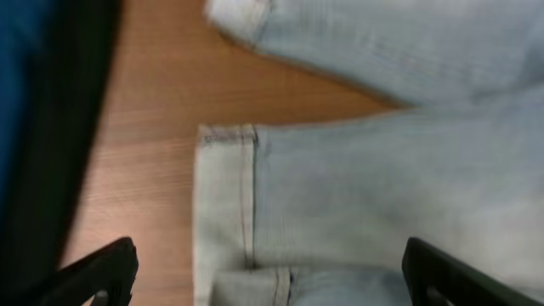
[request] How far away does the spot at pixel <89, 201> sit from the point where this was shot in inches? Just the number.
[reply] 6.4
[request] is the spot at pixel <325, 72> further away than 6.2 in from cam
(Y/N)
[reply] Y
[request] Report the depth value at the spot at pixel <355, 125>. Measure in inches. Just the number.
[reply] 7.7
[request] Is the spot at pixel <465, 223> less than 4 in from the camera? (Y/N)
[reply] N
[request] Along the viewing direction, how far away is the spot at pixel <367, 211> in inches? Just the number.
[reply] 7.1
[request] From where this photo was taken, how far away is the spot at pixel <235, 193> in inches? Just the number.
[reply] 6.8
[request] Find the distance between the spot at pixel <455, 154> and the camera. Measure in inches. Just the number.
[reply] 7.8
